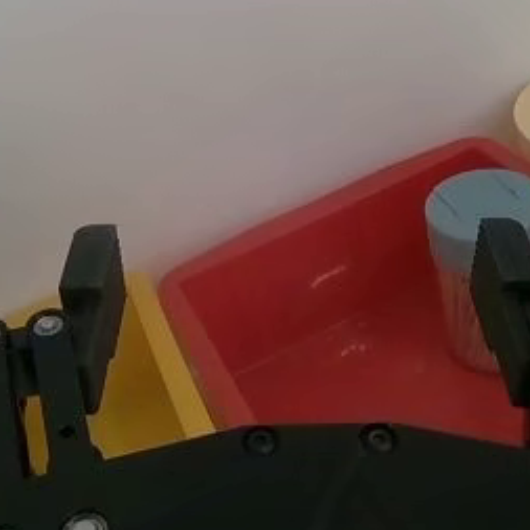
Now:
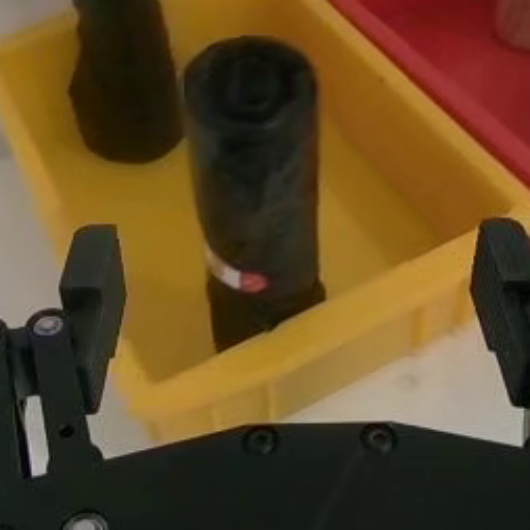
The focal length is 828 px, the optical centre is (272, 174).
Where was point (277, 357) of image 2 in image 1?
out of view
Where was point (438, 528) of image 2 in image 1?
on the gripper
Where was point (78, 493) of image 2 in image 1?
on the gripper
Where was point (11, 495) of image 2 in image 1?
on the gripper
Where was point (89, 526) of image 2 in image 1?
on the gripper
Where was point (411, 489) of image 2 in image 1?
on the gripper
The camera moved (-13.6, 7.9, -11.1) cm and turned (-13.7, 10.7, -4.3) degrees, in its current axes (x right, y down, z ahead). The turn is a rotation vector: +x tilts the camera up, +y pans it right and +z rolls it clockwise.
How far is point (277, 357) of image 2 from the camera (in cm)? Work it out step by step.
In image 1: out of view, so can't triangulate
Depth ≈ 28.9 cm
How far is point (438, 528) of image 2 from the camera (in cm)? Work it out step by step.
In image 1: it moves with the camera, so can't triangulate
Depth ≈ 10.7 cm
